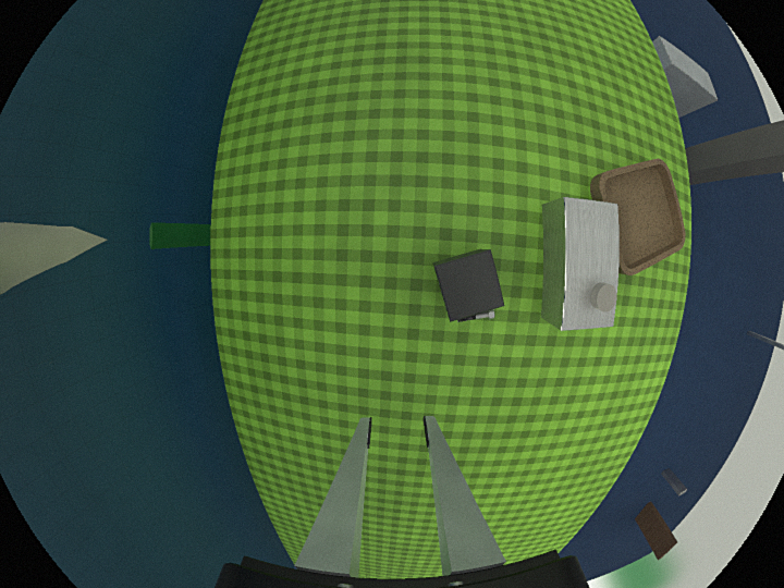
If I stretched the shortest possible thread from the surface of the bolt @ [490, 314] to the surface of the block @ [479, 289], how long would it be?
0.9 centimeters
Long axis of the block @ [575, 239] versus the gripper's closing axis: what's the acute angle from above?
89°
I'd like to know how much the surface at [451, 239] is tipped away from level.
0°
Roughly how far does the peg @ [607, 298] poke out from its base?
1.1 centimeters
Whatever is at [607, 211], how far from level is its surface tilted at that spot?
0°
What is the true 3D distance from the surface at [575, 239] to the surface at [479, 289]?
9.2 centimeters
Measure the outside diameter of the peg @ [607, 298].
2.3 centimeters
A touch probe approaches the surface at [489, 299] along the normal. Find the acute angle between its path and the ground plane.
90°
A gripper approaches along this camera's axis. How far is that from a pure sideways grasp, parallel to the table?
78°
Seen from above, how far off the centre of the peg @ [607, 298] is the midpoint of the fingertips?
17.9 centimeters
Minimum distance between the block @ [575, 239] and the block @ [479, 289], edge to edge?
5.3 centimeters
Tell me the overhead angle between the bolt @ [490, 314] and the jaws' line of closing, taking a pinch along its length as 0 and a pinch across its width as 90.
10°
